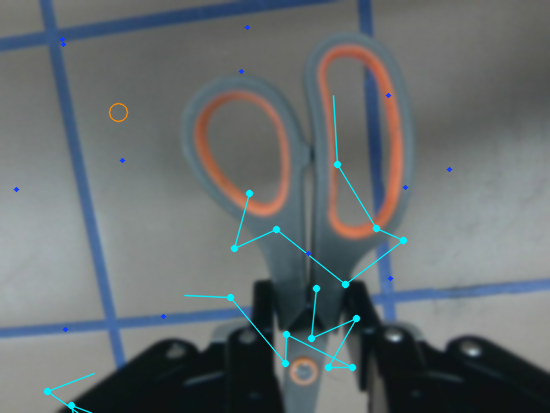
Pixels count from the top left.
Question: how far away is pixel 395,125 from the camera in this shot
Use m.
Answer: 0.267

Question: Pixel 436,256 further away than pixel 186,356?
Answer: Yes

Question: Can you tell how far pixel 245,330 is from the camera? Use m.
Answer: 0.110

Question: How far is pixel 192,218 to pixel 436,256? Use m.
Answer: 0.204

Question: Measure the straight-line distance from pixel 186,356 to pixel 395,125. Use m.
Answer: 0.215

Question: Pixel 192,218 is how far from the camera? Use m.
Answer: 0.333

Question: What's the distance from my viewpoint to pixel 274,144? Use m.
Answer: 0.321

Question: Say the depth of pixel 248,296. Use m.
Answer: 0.339

